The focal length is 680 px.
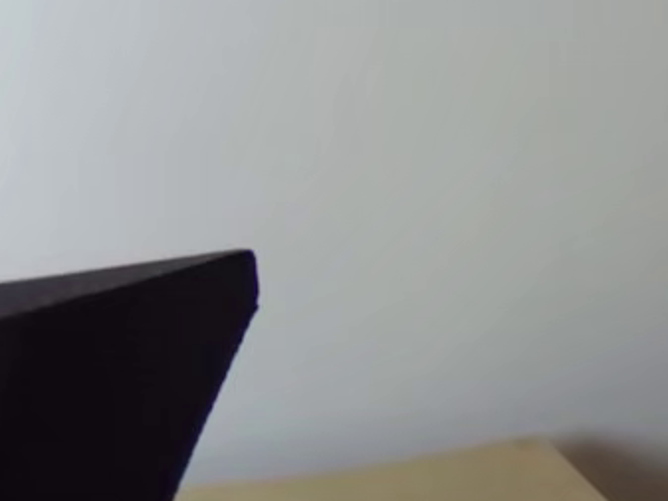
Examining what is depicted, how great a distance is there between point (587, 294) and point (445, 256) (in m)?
0.159

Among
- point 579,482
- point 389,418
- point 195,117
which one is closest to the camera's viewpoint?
point 579,482

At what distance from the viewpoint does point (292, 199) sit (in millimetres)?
612

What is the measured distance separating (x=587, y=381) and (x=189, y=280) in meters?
0.666

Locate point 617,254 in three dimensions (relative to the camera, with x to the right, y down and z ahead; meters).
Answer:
(0.287, 0.011, 0.659)

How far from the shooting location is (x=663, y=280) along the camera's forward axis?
0.672 m

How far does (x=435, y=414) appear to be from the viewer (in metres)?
0.665

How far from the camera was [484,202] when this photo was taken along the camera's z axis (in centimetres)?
63.2

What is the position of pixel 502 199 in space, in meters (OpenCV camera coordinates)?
(0.159, -0.048, 0.633)

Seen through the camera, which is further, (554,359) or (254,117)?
(554,359)

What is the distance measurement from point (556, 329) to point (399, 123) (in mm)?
263

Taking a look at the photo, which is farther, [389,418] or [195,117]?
[389,418]

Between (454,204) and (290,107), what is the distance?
0.578ft

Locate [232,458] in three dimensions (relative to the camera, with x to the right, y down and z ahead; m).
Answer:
(-0.104, 0.206, 0.647)

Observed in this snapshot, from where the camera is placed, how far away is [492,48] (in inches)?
23.84

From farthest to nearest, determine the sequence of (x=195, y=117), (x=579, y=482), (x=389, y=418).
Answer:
(x=389, y=418) > (x=195, y=117) > (x=579, y=482)

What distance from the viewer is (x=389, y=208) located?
0.623m

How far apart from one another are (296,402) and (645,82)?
0.475 metres

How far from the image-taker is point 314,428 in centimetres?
65.2

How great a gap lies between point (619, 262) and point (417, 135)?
252mm

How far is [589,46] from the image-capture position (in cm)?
61.6

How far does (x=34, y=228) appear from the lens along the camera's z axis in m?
0.592
